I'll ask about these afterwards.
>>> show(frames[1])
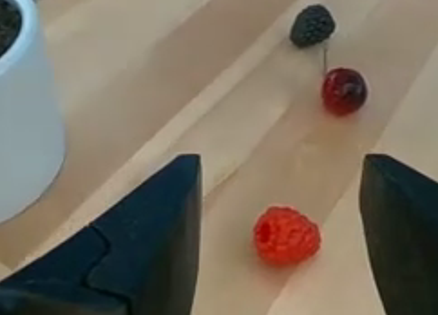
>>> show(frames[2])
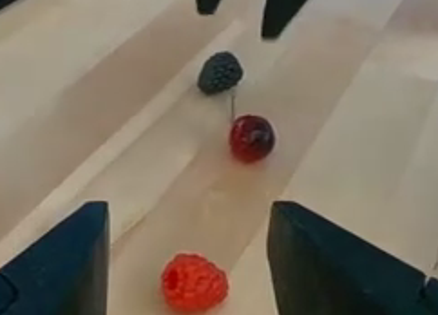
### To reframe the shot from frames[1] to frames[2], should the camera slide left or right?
right

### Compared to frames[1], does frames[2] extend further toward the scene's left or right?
right

